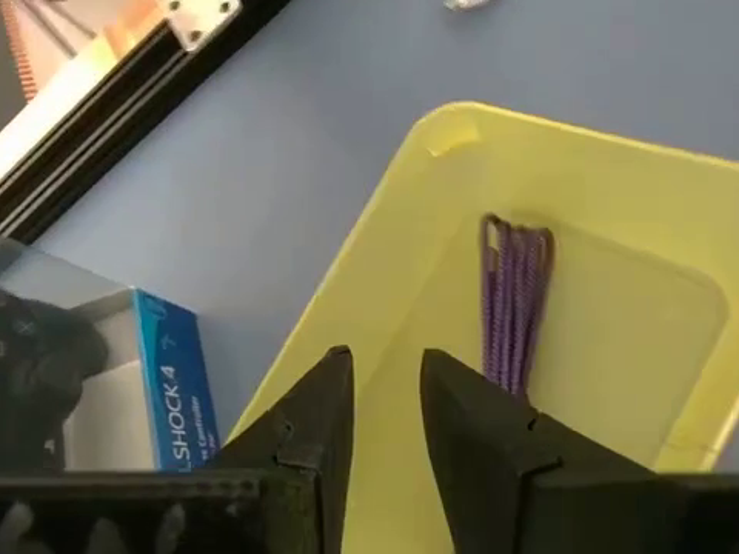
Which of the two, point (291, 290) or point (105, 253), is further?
point (105, 253)

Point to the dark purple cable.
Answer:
[518,305]

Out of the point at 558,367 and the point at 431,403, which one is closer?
the point at 431,403

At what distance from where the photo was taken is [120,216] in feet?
0.995

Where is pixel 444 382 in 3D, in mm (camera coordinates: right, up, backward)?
(13, -18, -86)

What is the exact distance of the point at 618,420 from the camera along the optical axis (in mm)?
168

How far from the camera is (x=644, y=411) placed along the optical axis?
16.7 cm

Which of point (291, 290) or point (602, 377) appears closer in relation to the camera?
point (602, 377)

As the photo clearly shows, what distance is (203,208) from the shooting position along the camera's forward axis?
277 mm

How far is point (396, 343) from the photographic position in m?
0.206

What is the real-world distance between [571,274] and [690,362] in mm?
47

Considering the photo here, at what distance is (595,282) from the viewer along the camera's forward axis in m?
0.186

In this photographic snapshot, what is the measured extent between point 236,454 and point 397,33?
255 mm

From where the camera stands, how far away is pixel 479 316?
196mm

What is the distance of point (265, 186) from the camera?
263 mm

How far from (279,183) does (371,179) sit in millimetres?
54

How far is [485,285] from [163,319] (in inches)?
5.67

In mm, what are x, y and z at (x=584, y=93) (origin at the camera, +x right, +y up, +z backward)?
(90, 77, -213)
